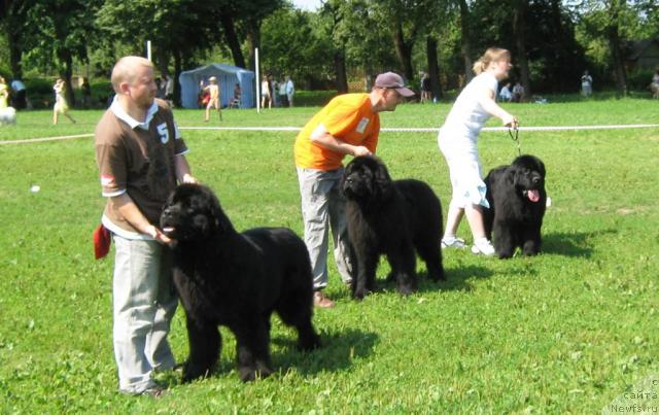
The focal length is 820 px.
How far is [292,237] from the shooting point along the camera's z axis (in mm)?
6117

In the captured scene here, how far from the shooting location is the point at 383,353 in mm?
6008

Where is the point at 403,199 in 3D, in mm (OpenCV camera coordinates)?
(719, -80, 7977)

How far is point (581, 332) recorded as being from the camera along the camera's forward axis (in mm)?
6305

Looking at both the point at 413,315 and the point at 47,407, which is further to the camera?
the point at 413,315

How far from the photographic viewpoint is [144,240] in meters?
5.15

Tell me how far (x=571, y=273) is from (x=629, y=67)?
246 feet

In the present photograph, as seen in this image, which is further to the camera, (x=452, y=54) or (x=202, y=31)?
(x=452, y=54)

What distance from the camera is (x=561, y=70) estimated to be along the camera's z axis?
5947 cm

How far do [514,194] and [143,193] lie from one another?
5505 mm

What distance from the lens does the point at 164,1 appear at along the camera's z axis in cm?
4766

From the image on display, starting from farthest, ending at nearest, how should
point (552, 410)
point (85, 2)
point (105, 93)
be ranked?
point (105, 93)
point (85, 2)
point (552, 410)

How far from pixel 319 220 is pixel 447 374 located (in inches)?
102

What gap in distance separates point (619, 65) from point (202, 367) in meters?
51.4

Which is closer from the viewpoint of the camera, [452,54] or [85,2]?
[85,2]

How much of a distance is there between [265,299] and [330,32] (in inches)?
2462

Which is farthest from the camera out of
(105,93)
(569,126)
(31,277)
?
(105,93)

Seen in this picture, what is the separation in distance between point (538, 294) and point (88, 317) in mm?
4102

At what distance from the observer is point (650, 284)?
25.3 ft

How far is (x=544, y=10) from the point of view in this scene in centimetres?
5738

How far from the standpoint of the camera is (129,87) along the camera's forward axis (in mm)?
5023

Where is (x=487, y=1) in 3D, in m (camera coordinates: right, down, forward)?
(9.63, -12.54, 49.72)

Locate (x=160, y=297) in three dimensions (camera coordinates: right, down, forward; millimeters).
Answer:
(-1161, 614, 5598)
